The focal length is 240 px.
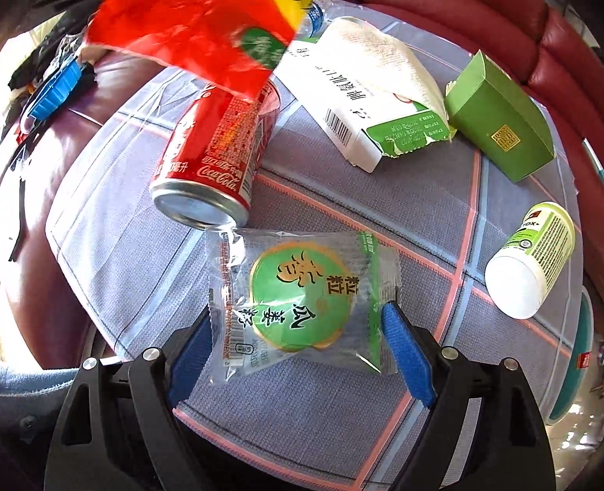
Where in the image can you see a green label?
(297,300)

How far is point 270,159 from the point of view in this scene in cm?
15.9

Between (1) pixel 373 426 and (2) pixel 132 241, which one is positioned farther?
(2) pixel 132 241

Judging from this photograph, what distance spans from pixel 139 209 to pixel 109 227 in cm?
3.3

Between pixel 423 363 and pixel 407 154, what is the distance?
0.151 metres

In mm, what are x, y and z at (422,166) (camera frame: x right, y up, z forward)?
(93, 61, 159)

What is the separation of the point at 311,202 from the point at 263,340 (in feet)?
0.294

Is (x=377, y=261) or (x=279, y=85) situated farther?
(x=279, y=85)

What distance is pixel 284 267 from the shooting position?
9.7 cm

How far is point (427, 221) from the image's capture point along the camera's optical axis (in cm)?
14.5

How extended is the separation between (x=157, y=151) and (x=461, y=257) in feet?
0.826

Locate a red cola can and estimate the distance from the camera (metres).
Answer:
[220,149], 0.096 metres

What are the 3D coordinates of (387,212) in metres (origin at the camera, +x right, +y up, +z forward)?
(0.056, 0.021, 0.147)

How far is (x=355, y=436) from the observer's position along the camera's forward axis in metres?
0.104

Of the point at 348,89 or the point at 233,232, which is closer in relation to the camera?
the point at 233,232

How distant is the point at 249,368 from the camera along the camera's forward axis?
0.096 meters

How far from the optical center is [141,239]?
14.1cm

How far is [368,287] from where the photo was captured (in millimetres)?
107

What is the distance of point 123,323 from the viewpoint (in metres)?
0.120
